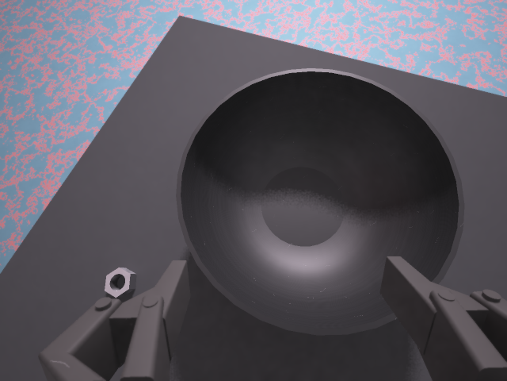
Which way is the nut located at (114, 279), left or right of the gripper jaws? Left.
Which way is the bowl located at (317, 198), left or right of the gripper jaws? Right.
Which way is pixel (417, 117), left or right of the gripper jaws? Right.
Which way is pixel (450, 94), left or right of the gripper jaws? Right.
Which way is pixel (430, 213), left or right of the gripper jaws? Right.
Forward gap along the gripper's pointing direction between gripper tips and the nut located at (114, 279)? ~77 mm.
